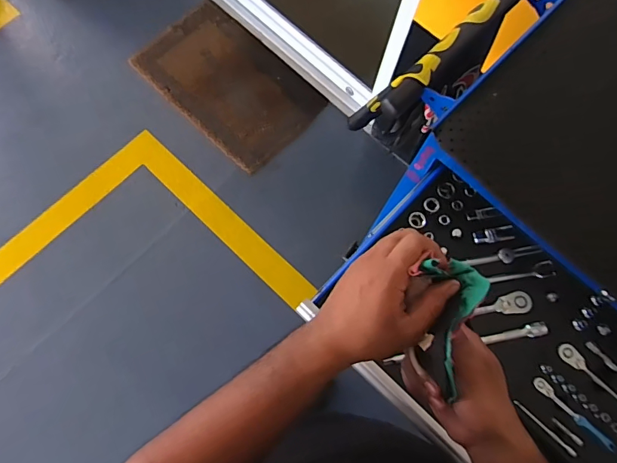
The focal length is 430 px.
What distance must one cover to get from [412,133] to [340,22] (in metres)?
1.091

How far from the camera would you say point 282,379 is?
0.371 m

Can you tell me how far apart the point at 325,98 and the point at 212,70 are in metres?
0.479

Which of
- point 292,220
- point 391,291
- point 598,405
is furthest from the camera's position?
point 292,220

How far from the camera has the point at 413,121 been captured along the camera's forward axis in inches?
33.52

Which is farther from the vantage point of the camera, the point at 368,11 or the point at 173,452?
the point at 368,11

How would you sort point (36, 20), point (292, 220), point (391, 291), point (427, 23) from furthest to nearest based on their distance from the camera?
point (36, 20) > point (292, 220) > point (427, 23) > point (391, 291)

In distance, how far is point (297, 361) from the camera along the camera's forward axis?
1.225ft

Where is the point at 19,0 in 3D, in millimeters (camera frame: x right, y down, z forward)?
(-1225, -979, 1862)

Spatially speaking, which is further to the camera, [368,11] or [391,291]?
[368,11]

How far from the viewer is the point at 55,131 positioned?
5.798 feet

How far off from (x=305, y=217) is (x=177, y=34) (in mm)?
940

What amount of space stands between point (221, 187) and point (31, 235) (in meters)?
0.713

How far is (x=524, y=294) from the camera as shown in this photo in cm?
67.2

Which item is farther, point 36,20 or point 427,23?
point 36,20

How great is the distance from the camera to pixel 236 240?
1.574m

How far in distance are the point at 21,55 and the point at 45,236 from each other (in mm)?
774

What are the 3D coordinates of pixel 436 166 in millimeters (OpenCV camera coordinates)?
(204, -103, 690)

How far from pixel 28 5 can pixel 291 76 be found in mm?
1171

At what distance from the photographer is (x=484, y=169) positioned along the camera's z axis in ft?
2.027

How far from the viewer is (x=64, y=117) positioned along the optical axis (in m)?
1.772

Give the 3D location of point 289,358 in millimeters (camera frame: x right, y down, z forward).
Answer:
(-16, 111, 378)

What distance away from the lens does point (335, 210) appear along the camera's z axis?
1.697 metres
